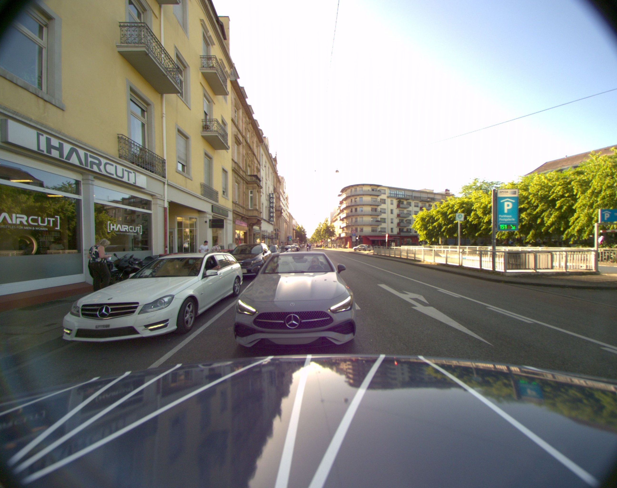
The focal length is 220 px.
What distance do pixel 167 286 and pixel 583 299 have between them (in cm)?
1133

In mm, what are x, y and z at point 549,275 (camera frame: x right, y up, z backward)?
(10415, -1266, -9401)

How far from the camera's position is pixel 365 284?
875cm

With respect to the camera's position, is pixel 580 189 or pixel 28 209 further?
pixel 580 189

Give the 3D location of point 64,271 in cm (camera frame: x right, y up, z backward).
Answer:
(-699, -72, -617)

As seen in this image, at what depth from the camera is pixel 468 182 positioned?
41.5 m

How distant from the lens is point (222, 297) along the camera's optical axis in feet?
18.5

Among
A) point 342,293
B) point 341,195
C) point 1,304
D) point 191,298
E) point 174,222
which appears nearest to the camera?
point 342,293

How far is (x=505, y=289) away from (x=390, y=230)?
5968cm

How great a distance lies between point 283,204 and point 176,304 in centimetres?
5779

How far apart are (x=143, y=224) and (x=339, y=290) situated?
31.5 feet

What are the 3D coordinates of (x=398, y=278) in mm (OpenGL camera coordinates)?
(4154, -1506, -10159)

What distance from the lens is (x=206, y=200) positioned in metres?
14.1

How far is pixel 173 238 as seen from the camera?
13355mm

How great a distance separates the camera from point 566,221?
55.0 feet

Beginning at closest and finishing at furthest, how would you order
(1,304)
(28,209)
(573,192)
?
(1,304) < (28,209) < (573,192)

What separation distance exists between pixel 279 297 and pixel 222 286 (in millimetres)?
2966

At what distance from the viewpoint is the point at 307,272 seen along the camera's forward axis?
5.42 meters

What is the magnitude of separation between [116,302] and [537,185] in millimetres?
28183

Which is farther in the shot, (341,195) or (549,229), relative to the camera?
(341,195)

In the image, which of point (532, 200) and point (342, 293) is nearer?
point (342, 293)

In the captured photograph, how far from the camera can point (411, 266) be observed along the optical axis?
606 inches

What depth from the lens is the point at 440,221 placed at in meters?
29.2
